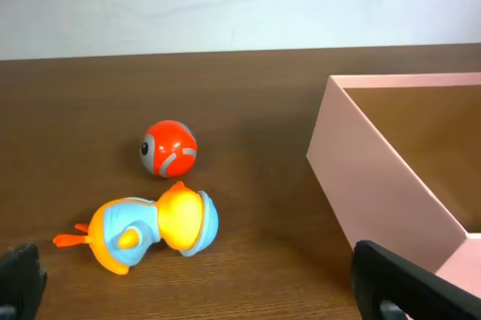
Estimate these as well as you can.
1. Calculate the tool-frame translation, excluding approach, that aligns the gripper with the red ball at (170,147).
2.9 cm to the left; 6.6 cm down.
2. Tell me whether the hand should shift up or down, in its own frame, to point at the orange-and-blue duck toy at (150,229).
Down.
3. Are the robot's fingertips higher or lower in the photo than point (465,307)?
Higher.
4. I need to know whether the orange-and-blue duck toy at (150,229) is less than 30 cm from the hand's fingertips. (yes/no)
Yes.
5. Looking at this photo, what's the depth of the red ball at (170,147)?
31.0 cm.
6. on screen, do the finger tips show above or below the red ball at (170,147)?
Below.
